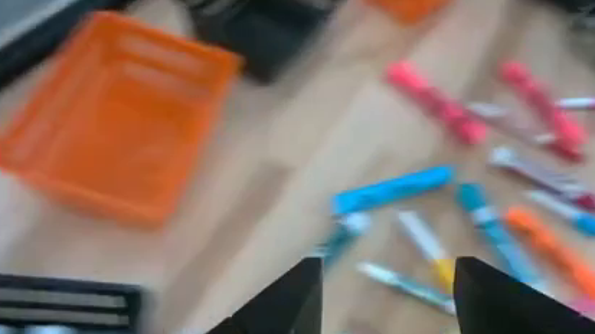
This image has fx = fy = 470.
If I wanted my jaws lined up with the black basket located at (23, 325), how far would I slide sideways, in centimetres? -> Left 20.7 cm
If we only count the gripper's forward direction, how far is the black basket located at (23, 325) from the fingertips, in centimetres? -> Roughly 13.8 cm
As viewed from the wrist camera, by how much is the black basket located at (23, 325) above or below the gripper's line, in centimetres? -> Down 11.0 cm
